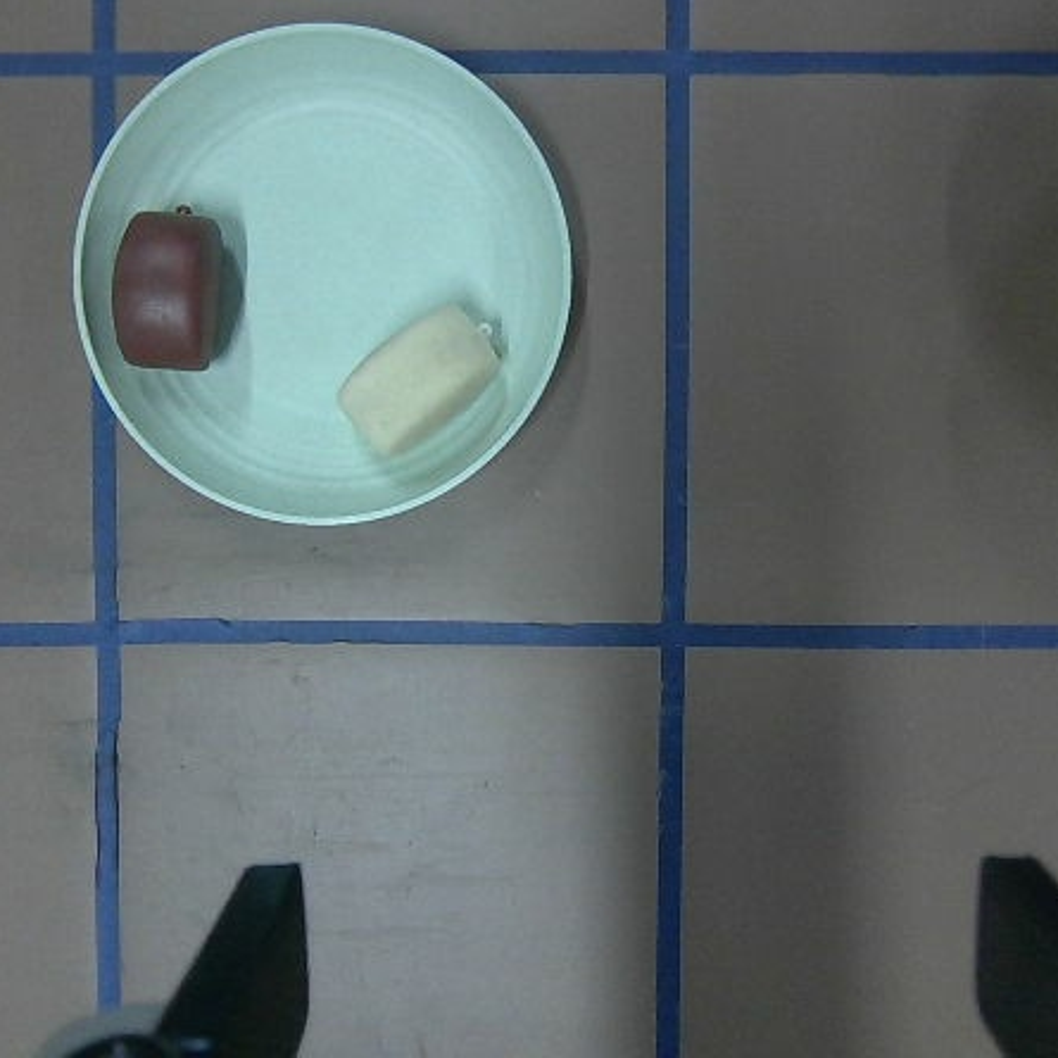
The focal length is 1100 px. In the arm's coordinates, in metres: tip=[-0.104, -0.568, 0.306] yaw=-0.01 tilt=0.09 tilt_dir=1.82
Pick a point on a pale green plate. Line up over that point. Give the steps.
Pale green plate: pixel (376, 189)
Spot straight below the gripper: (595, 611)
Offset right in the image ≈ -0.090 m
Offset up in the image ≈ 0.178 m
Image right, in the arm's axes = (cos(yaw), sin(yaw)) = (cos(-0.01), sin(-0.01)) = (1.000, -0.010)
Image up, in the arm's axes = (-sin(yaw), cos(yaw)) = (0.010, 1.000)
Move = offset right * image right + offset up * image up = -0.090 * (1.000, -0.010) + 0.178 * (0.010, 1.000) = (-0.088, 0.179) m
Goal = tip + move = (-0.104, -0.568) + (-0.088, 0.179) = (-0.192, -0.389) m
Length of the move = sqrt((-0.088)^2 + 0.179^2) = 0.199 m
Lined up already (within 0.02 m)? 0.199 >= 0.02, so no
